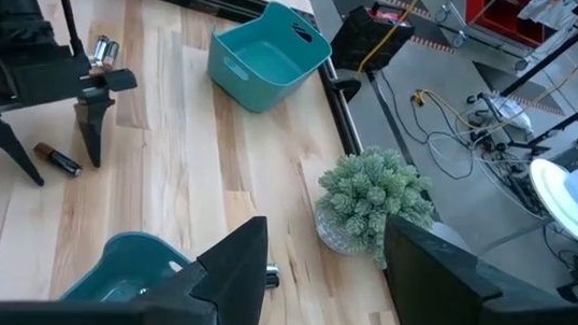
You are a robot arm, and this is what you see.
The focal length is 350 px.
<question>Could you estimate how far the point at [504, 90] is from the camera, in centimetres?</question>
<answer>Around 318.2 cm.</answer>
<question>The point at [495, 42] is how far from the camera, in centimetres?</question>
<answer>Around 378.9 cm.</answer>
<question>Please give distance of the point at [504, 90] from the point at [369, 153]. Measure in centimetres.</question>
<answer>Around 337.5 cm.</answer>
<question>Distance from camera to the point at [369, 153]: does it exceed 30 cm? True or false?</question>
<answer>True.</answer>
